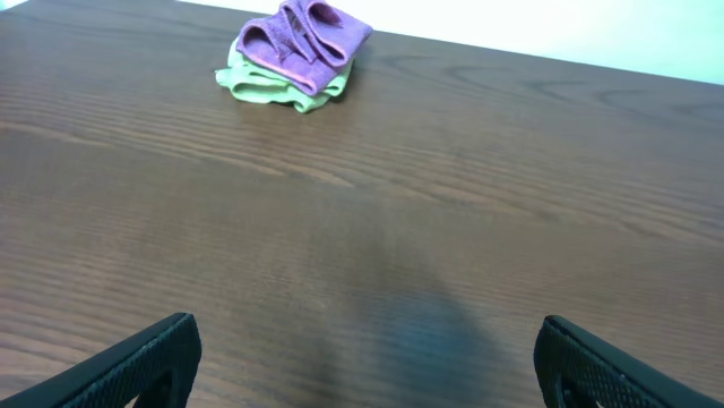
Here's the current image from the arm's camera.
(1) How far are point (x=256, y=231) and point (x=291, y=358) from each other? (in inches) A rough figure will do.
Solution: 4
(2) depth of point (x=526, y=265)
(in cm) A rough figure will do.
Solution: 28
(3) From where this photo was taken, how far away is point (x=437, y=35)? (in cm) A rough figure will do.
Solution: 57
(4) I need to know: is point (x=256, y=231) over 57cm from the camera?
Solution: no
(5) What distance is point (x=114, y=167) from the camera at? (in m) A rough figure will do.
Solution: 0.31
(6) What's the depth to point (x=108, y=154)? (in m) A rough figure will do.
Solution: 0.32
